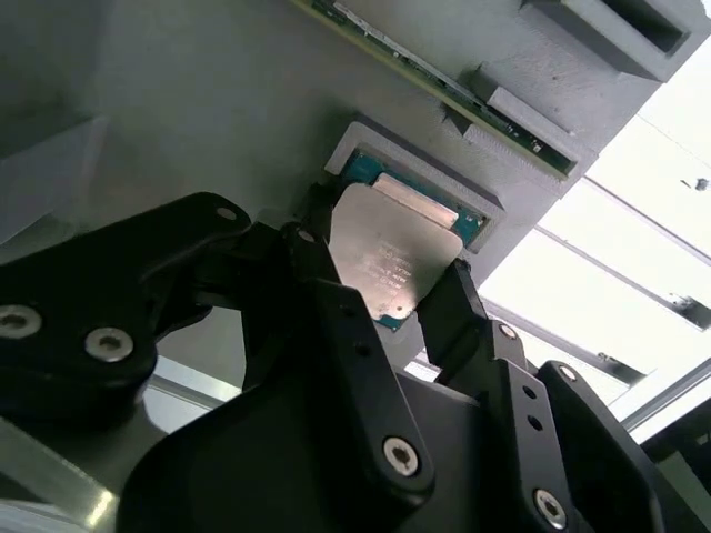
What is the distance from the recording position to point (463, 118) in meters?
0.122

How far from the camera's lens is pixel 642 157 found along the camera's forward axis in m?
0.148

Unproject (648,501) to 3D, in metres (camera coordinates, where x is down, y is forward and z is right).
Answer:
(0.043, 0.079, 0.053)

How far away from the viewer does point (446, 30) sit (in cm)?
12.4

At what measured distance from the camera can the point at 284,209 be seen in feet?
0.506

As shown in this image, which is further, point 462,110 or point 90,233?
point 462,110

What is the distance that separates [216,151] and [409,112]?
6.4 centimetres

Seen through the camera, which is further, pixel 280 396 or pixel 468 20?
pixel 468 20

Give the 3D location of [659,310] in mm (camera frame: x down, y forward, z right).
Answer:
(19, 182, 127)

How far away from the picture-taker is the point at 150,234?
0.284 ft

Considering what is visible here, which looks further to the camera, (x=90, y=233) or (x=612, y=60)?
(x=612, y=60)

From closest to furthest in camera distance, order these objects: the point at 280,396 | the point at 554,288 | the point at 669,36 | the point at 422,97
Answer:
the point at 280,396
the point at 669,36
the point at 422,97
the point at 554,288

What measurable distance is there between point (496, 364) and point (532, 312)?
0.092m

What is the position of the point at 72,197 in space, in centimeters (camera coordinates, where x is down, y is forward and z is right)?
(-2.3, 15.0, -9.7)

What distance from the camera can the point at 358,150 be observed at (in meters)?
0.131

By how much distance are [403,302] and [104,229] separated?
9.6 centimetres

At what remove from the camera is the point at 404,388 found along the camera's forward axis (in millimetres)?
84

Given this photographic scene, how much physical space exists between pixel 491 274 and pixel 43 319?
14.8cm

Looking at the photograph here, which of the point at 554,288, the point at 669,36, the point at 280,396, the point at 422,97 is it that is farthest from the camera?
the point at 554,288

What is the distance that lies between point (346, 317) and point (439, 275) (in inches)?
2.67

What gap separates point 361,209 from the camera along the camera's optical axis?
133 mm

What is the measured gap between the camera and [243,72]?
0.431 feet

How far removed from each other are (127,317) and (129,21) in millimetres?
101
